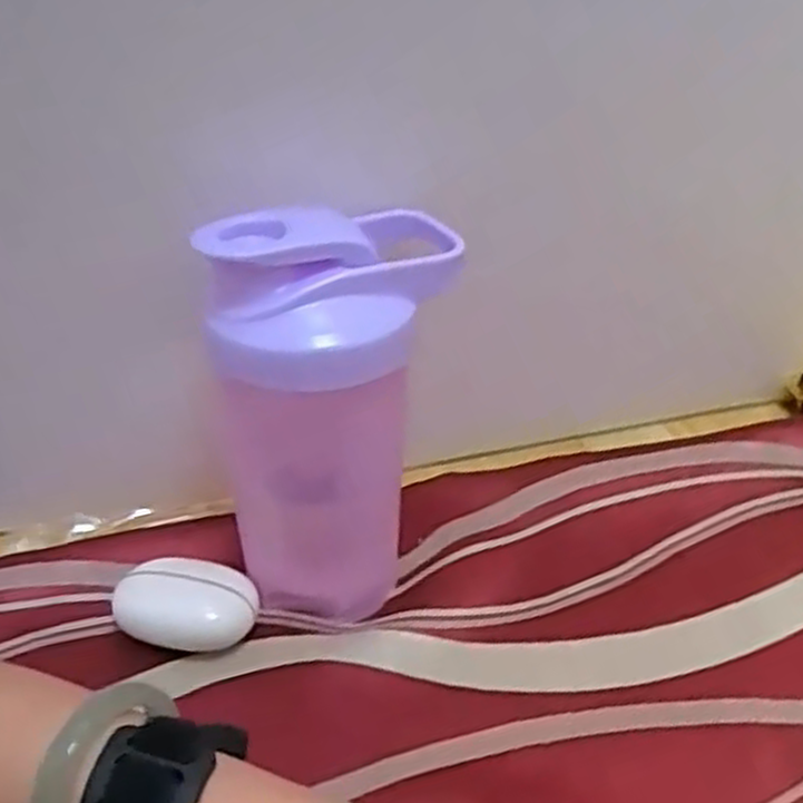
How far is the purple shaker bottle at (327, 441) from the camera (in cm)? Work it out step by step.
Edge pixels: (327, 207), (316, 614)
Real size: about 17.5 cm
Apparent size = sqrt((327 - 316)^2 + (614 - 207)^2) = 407 px
Focal length: about 890 px
Distance from the camera = focal length * real size / apparent size = 890 * 17.5 / 407 = 38.3 cm
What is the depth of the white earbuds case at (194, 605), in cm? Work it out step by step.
Edge pixels: (113, 592), (257, 618)
Real size: about 6.4 cm
Apparent size = sqrt((257 - 113)^2 + (618 - 592)^2) = 146 px
Distance from the camera = focal length * real size / apparent size = 890 * 6.4 / 146 = 39.0 cm
